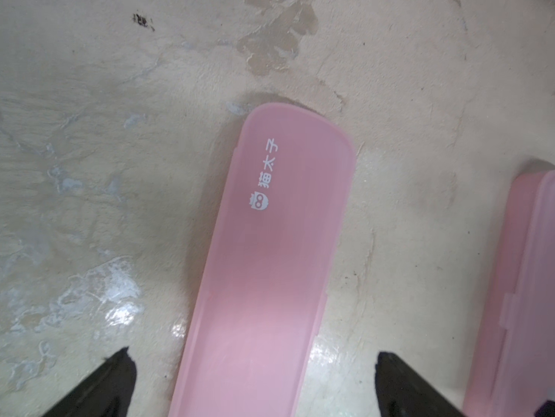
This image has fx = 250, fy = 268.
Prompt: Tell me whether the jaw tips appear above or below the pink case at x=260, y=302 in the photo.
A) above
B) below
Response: B

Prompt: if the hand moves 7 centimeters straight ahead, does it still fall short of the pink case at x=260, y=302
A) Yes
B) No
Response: B

